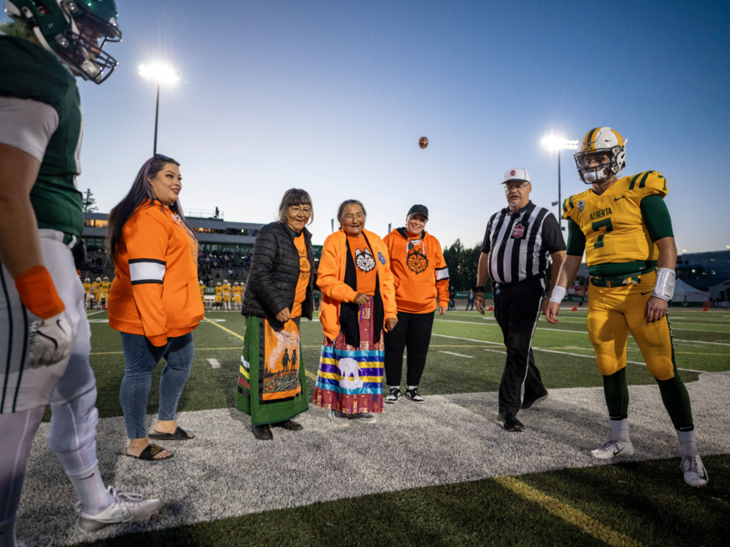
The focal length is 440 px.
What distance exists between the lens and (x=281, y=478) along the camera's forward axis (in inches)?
98.7

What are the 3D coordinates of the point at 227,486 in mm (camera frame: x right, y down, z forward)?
(-758, 1177, 2380)

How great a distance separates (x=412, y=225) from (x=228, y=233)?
231 ft

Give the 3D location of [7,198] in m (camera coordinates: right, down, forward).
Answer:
(-1.03, -0.21, 1.21)

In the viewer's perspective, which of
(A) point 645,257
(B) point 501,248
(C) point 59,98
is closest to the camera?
(C) point 59,98

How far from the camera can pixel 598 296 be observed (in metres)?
3.06

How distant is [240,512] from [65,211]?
5.10ft

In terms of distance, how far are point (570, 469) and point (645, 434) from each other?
45.9 inches

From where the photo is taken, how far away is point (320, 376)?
3.97m

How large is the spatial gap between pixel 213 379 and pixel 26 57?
4.77 m

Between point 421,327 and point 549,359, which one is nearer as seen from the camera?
point 421,327

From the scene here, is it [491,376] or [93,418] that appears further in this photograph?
[491,376]

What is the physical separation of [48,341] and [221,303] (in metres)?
27.6

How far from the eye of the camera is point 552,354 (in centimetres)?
831

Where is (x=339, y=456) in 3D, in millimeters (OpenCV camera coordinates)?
(-174, 1221, 2892)

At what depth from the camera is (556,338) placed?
11.4 meters

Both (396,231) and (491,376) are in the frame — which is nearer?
(396,231)

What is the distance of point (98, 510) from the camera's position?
179 centimetres

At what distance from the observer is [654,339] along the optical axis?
109 inches

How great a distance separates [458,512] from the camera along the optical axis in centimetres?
214

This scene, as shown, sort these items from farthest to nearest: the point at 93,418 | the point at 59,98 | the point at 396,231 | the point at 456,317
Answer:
1. the point at 456,317
2. the point at 396,231
3. the point at 93,418
4. the point at 59,98

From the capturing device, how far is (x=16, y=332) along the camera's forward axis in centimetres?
129

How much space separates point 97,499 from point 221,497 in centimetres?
62
